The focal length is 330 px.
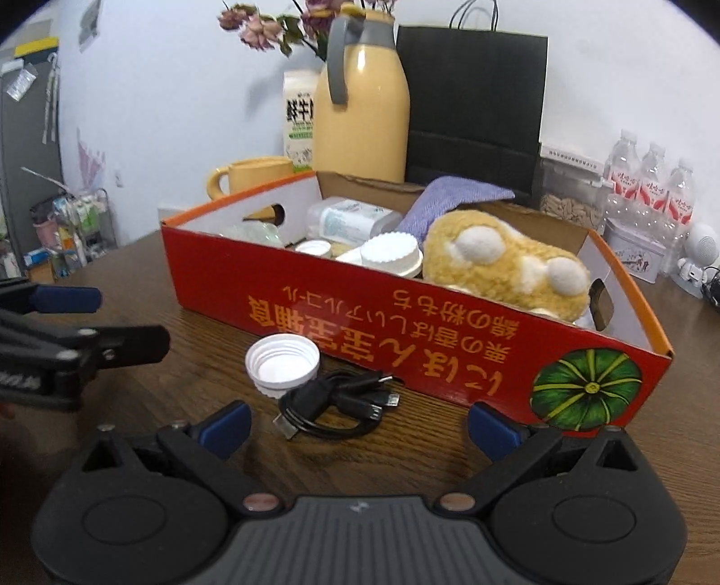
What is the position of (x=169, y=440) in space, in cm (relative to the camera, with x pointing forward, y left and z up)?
(7.4, 5.0, -3.0)

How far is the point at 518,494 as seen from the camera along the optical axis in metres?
0.055

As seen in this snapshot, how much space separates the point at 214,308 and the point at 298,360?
85mm

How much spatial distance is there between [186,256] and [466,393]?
198 millimetres

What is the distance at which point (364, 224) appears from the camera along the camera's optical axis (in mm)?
304

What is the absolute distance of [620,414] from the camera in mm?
132

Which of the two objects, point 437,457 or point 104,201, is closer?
point 437,457

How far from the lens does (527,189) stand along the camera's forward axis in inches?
16.92

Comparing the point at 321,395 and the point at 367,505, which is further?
the point at 321,395

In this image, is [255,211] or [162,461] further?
[255,211]

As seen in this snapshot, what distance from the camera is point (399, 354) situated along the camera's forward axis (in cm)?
17.3

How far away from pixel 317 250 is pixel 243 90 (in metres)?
0.742

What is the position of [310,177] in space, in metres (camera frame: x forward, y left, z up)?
(0.364, 0.058, 0.174)

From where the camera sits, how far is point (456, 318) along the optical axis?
147mm

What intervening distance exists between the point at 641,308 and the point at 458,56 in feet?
1.533

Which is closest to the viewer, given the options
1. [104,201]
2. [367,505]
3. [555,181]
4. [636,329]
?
[367,505]

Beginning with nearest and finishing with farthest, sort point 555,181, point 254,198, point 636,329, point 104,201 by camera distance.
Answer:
1. point 636,329
2. point 254,198
3. point 555,181
4. point 104,201

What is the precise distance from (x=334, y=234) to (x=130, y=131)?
4.318ft

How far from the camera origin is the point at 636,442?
0.492ft

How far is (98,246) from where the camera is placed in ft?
4.496

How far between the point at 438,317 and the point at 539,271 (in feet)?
0.205

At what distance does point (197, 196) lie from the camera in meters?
0.949

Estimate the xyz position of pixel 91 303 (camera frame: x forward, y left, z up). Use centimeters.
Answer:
(18.1, 19.1, 1.5)
